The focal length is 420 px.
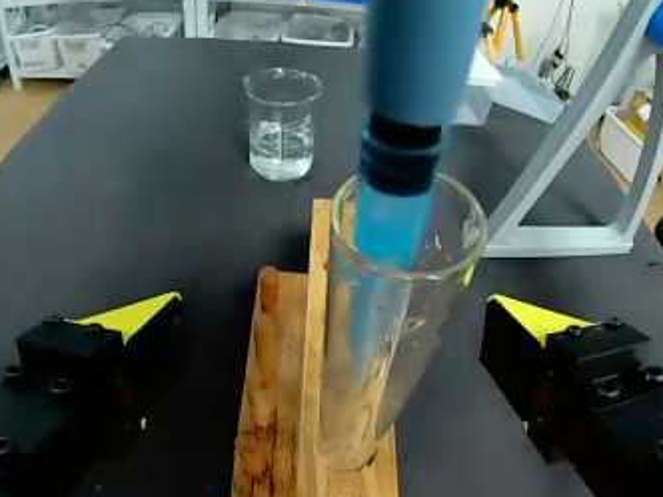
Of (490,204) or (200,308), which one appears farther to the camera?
(490,204)

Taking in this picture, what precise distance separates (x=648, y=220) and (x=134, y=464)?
2.070 m

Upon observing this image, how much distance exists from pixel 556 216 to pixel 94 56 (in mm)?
2017

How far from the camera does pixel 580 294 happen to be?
30.5 centimetres

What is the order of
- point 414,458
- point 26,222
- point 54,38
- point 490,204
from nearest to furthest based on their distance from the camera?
point 414,458 < point 26,222 < point 490,204 < point 54,38

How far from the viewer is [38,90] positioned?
69.96 inches

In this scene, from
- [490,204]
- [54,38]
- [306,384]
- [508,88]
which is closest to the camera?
[306,384]

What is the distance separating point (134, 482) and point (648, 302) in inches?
15.92

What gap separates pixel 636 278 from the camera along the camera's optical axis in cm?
31.6

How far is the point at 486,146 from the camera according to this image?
1.434ft

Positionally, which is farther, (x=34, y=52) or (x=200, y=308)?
(x=34, y=52)

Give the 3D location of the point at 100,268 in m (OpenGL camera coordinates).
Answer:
(-0.172, -0.023, -0.284)

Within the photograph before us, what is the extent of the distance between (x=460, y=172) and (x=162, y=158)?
292mm

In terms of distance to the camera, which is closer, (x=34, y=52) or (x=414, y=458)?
(x=414, y=458)

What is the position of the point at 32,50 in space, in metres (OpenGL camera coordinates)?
(-1.563, 0.909, -1.590)

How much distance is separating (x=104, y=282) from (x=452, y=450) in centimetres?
25.5

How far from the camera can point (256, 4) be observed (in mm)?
1883

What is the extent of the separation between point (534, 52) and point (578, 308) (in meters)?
2.414

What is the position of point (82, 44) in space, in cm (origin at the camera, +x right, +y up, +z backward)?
(-119.5, 88.9, -156.5)

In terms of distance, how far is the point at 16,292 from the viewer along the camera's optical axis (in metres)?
0.254

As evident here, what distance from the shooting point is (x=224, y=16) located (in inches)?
70.54

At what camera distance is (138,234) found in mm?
311

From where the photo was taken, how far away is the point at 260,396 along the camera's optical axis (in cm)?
22.2
